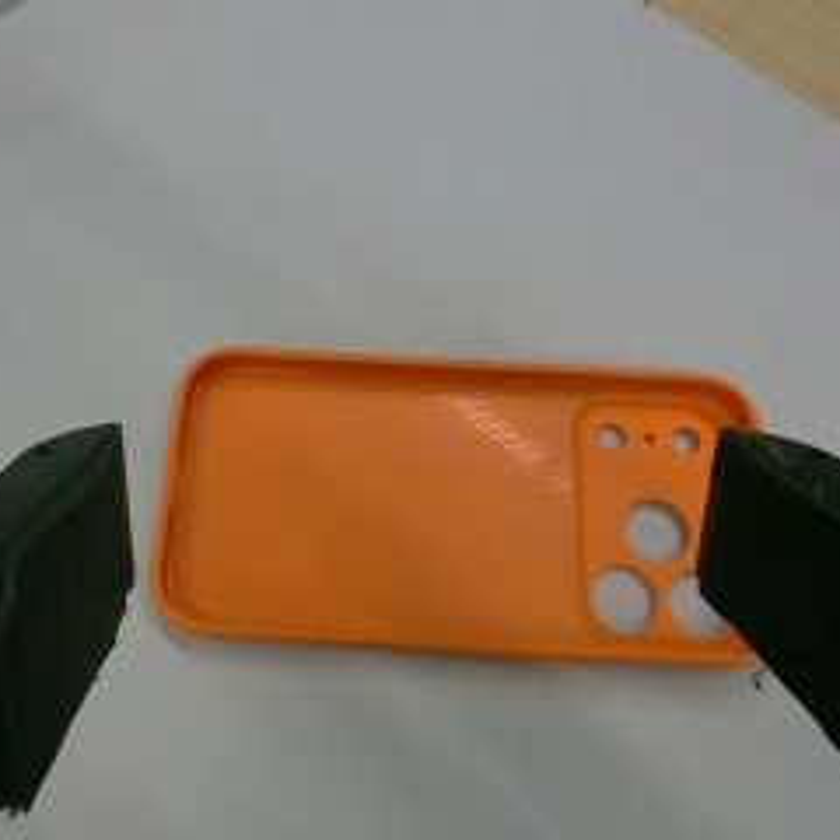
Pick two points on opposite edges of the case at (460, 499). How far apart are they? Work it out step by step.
Real size: about 7.5 cm
Opposite edges: (452, 647), (468, 360)
Size in pixels = sqrt((468 - 452)^2 + (647 - 360)^2) = 287 px
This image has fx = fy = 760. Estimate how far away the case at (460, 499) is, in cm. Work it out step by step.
Distance from the camera = focal length * real size / size in pixels = 760 * 7.5 / 287 = 19.9 cm
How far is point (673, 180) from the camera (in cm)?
24.1
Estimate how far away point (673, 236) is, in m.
0.23
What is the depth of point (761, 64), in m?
0.29
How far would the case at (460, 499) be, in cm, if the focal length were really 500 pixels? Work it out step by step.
Distance from the camera = focal length * real size / size in pixels = 500 * 7.5 / 287 = 13.1 cm
